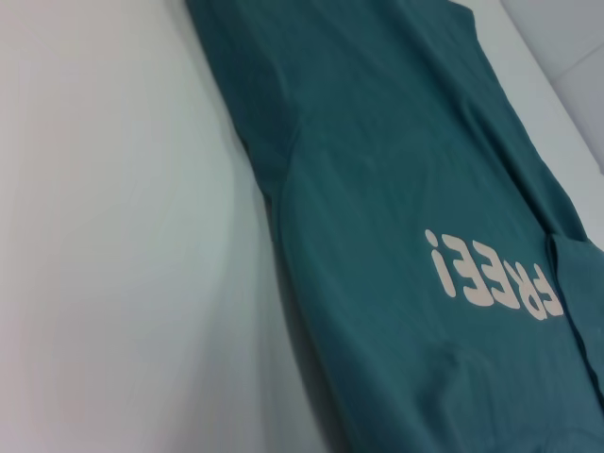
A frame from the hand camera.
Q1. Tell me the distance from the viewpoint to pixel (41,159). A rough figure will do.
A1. The depth is 216 mm.

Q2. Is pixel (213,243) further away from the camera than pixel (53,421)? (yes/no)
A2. yes

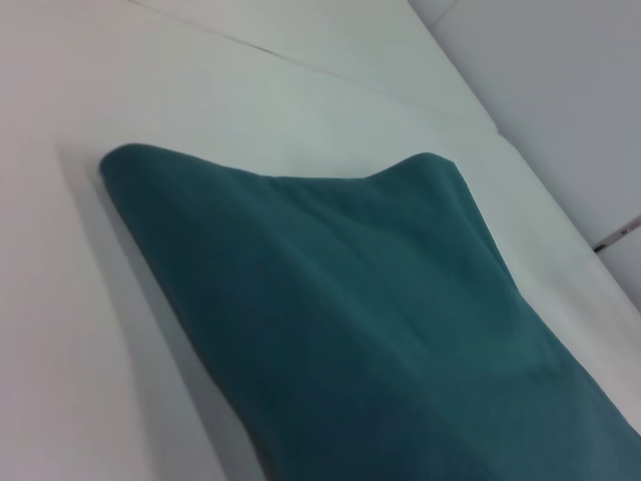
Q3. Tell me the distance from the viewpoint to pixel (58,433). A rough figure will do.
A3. The depth is 178 mm.

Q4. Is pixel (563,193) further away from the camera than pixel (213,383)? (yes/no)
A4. yes

